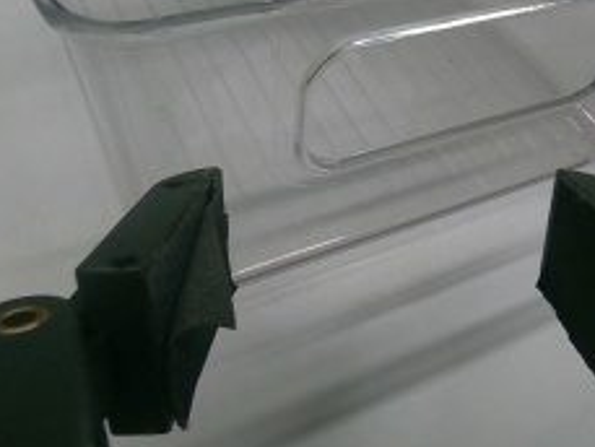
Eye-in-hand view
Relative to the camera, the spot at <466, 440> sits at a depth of 12.9cm.
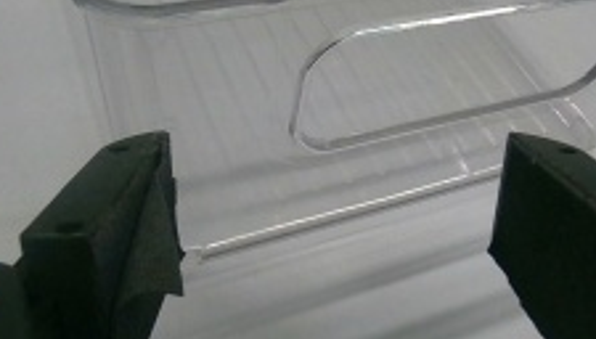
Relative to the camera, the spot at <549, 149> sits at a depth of 10.1cm.
